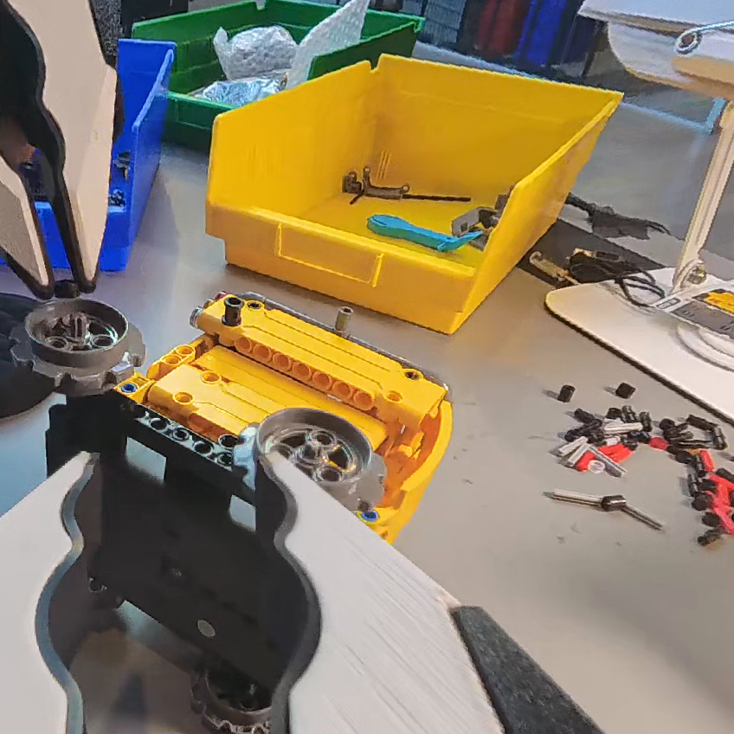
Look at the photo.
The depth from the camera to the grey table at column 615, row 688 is 29 centimetres.
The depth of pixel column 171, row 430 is 19 centimetres.
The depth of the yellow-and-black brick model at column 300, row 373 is 25 centimetres.
